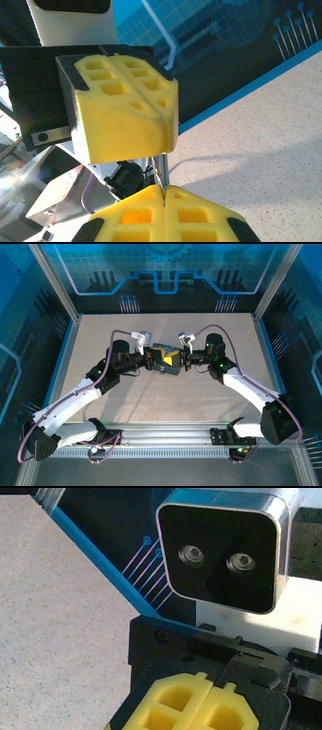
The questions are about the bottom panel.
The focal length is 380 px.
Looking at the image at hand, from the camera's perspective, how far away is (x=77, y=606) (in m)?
0.650

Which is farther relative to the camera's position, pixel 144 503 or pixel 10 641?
pixel 144 503

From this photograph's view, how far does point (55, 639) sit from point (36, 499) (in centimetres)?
42.6

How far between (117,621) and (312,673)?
558 mm

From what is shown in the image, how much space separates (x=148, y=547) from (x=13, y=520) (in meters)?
0.272

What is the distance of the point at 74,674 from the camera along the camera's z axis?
1.765ft

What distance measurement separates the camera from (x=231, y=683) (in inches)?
5.33

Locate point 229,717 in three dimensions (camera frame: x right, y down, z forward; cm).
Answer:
(2.2, 3.6, 12.7)

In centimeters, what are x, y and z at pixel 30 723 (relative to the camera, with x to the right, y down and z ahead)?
(-15.7, 13.9, 44.0)

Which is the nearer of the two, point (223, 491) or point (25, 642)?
point (223, 491)

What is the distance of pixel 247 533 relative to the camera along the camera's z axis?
0.399ft

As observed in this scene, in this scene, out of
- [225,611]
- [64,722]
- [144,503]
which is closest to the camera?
[225,611]

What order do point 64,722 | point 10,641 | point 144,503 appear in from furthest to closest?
point 144,503, point 10,641, point 64,722

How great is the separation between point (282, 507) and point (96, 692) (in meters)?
0.466

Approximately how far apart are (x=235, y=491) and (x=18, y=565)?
0.570 m

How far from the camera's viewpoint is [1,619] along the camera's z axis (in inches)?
20.63

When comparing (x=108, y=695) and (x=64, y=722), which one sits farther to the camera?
(x=108, y=695)

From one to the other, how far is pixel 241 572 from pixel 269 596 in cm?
1.3

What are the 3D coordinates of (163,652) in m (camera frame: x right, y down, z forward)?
(0.001, 0.019, 0.168)

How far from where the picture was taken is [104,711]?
0.525 meters

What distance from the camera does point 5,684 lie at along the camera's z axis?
0.456m

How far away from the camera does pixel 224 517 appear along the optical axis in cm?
12.2

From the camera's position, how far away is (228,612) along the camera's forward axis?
0.168 metres
